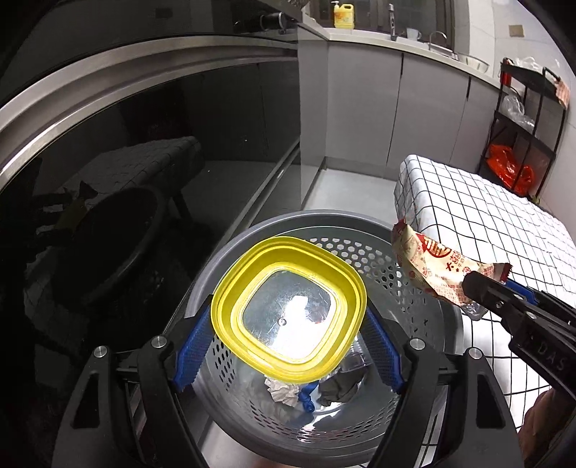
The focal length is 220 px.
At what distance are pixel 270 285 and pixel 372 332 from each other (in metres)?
0.065

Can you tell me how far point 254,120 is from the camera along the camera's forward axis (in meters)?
0.346

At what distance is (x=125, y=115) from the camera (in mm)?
127

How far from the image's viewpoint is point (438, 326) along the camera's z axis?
17.5 centimetres

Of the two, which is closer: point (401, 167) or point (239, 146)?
point (239, 146)

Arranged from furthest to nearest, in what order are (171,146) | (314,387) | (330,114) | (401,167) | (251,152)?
(330,114) > (401,167) > (251,152) > (314,387) > (171,146)

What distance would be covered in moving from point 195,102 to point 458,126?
1.174 meters

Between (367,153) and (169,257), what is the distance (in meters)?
1.119

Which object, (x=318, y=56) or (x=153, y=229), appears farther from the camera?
(x=318, y=56)

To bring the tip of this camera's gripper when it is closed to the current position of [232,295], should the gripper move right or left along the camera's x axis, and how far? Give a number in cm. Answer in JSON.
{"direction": "left", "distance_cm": 3.0}

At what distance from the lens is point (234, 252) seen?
0.763 ft

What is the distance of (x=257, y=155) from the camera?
0.396 m

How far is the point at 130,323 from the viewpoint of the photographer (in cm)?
18.5

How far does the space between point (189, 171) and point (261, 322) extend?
20.4cm

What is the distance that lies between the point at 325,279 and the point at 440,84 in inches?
45.00

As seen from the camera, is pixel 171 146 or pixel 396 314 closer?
pixel 171 146

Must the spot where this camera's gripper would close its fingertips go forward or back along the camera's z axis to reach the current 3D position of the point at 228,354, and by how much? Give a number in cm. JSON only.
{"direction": "forward", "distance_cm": 9.1}

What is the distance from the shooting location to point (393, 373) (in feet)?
0.204

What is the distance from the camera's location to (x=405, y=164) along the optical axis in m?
0.452

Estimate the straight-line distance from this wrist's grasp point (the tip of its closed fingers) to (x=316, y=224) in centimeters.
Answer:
15.2

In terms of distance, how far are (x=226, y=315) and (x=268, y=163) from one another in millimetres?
400

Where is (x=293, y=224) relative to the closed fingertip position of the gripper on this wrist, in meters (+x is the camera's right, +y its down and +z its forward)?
(0.006, -0.054, 0.133)

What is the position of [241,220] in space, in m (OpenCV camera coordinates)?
(-0.085, -0.037, 0.389)

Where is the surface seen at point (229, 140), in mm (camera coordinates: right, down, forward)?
(-86, -149, 294)

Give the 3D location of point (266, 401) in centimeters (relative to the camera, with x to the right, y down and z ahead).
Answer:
(-3.3, 24.2, 26.9)

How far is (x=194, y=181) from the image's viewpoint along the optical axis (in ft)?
0.826

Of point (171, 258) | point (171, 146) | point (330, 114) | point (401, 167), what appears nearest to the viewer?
point (171, 146)
